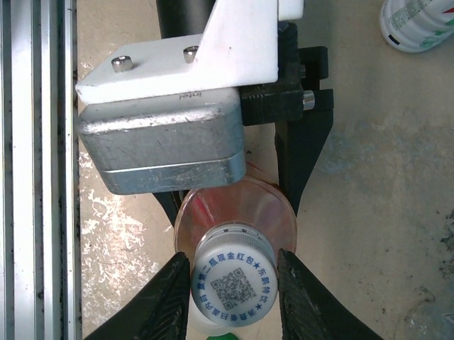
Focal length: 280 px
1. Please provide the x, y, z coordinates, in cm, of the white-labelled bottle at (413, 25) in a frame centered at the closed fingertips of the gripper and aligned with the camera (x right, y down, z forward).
(16.1, -15.7, 14.4)
